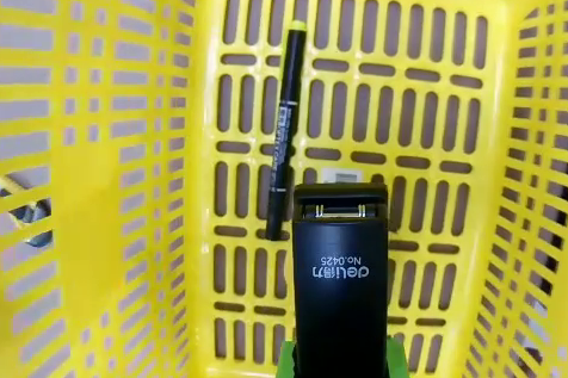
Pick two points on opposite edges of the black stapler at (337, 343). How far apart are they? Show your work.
Physical span ≈ 2.5 cm
Opposite edges: (294, 344), (385, 343)
Span in pixels = √((385 − 294)² + (344 − 343)²) = 91 px
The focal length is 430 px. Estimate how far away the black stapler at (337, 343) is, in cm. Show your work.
Distance from the camera = focal length × physical span ÷ span in pixels = 430 × 2.5 ÷ 91 = 11.8 cm
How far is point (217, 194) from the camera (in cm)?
26.5
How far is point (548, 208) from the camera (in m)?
0.205
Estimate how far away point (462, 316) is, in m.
0.286
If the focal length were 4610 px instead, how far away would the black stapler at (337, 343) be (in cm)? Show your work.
Distance from the camera = focal length × physical span ÷ span in pixels = 4610 × 2.5 ÷ 91 = 126.6 cm
